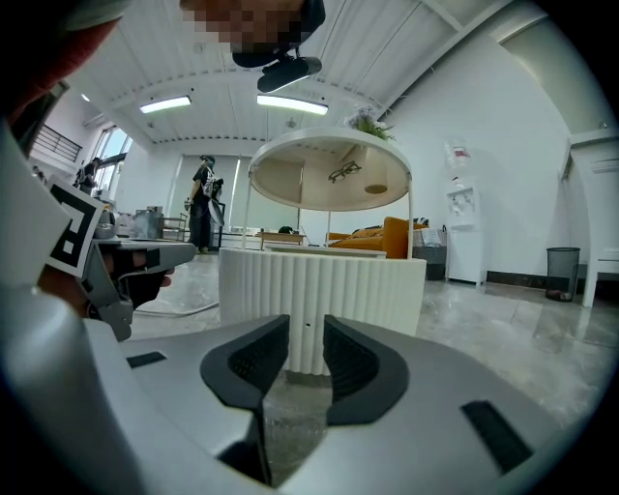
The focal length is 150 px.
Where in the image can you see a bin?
(560, 261)

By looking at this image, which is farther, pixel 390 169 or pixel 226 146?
pixel 226 146

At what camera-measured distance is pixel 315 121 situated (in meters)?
2.501

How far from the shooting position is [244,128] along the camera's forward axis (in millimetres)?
2663

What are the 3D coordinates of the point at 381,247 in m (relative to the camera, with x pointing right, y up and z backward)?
(0.677, -0.025, -1.280)

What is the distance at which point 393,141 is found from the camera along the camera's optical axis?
1862 mm

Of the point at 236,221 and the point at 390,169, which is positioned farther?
the point at 236,221

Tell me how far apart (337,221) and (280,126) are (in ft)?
8.769

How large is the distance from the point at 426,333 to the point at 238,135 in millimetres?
4439

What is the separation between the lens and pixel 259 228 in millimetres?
3502

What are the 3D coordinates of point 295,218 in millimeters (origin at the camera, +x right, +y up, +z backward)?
(-346, 700, -3682)

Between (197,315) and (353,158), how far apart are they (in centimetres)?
59.7

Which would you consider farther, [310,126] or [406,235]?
[310,126]

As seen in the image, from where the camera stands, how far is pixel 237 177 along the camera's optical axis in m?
3.315

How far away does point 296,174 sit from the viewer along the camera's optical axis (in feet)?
1.551

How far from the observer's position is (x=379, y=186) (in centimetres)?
49.6

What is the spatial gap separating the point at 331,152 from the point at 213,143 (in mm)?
4374

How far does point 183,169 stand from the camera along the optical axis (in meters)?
2.969
